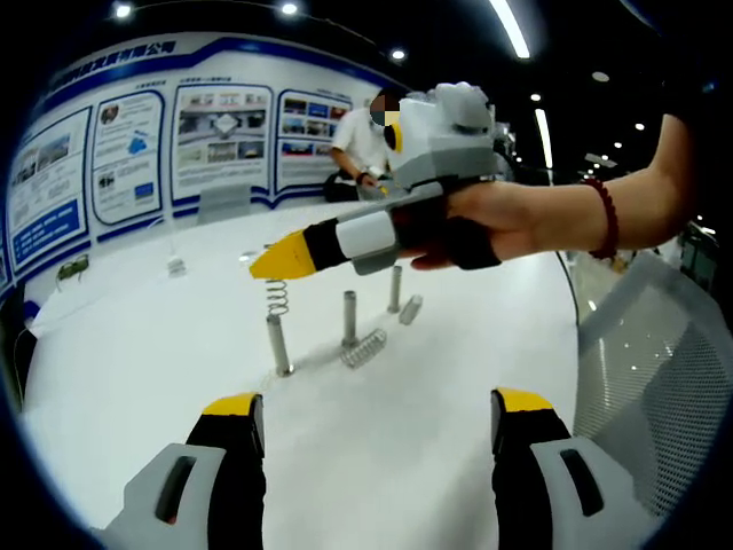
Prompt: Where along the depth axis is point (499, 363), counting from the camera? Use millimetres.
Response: 213 millimetres

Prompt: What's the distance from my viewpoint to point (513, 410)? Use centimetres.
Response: 7.8 centimetres

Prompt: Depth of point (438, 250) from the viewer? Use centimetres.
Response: 18.0 centimetres

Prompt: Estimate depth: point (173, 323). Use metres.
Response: 0.236 metres

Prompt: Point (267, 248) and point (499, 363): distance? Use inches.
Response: 20.4 inches

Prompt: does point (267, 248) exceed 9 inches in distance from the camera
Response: Yes

